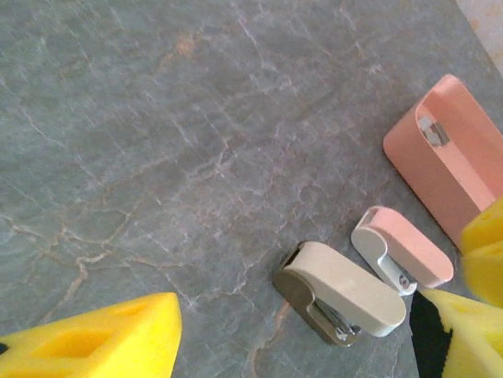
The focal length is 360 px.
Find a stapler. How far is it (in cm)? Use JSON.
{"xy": [342, 291], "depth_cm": 18.5}
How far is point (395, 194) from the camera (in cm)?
30.7
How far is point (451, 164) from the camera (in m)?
0.379
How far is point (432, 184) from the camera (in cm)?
30.1
